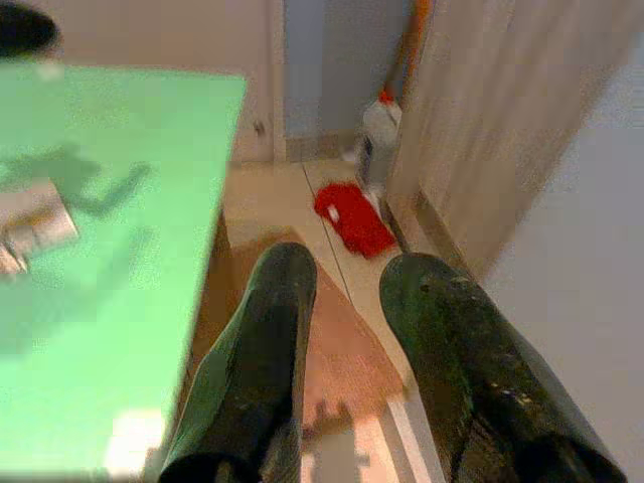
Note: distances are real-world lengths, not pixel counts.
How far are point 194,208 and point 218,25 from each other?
0.74 meters

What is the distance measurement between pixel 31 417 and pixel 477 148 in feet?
2.03

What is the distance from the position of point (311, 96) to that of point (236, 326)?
3.455 ft

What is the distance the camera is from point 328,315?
2.882 feet

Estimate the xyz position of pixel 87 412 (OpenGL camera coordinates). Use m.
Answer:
(-0.125, -0.092, -0.218)

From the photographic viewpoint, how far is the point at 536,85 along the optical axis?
48.9 cm

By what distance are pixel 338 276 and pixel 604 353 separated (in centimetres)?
68.6

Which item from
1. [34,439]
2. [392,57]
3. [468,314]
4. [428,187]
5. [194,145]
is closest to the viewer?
[468,314]

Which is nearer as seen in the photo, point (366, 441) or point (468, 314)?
point (468, 314)

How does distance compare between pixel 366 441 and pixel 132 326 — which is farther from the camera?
pixel 366 441

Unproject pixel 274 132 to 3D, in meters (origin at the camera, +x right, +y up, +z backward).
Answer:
(-0.126, 0.285, -1.095)

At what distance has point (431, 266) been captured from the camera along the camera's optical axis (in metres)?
0.09

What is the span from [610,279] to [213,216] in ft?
0.94

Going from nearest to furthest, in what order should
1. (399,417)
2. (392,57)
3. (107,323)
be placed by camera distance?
(107,323) < (399,417) < (392,57)

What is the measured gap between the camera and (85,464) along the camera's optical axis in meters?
0.20

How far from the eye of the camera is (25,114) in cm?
41.6

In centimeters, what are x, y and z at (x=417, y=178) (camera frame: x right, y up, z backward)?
(19.8, 12.4, -83.9)

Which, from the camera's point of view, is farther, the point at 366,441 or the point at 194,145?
the point at 366,441

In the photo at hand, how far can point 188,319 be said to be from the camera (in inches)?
10.45

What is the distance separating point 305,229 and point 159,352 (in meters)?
0.78

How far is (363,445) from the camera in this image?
2.385ft

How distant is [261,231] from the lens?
1011 mm

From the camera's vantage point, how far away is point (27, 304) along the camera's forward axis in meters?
0.26
